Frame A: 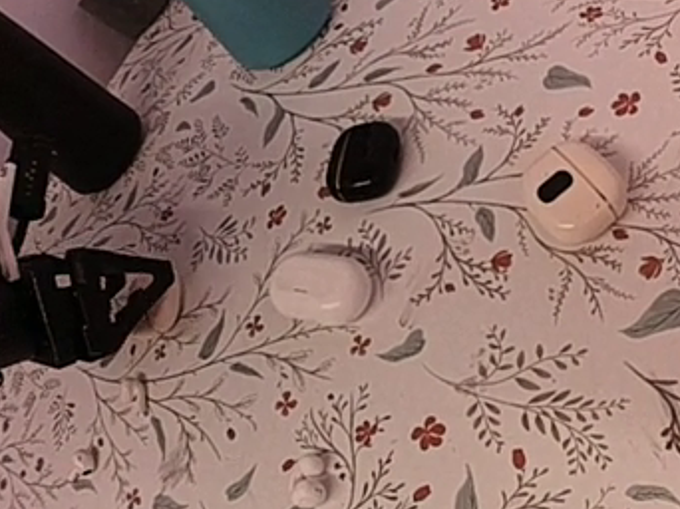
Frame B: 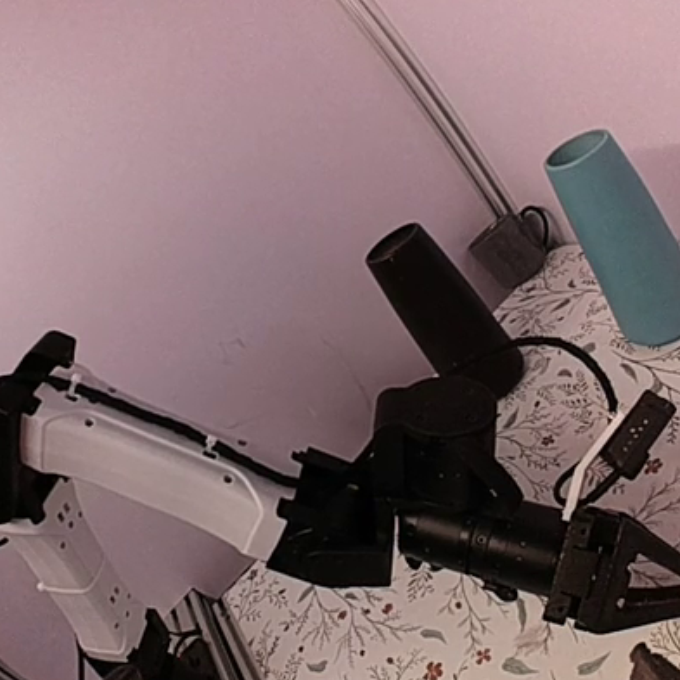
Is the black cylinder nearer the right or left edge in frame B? right
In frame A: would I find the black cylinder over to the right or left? left
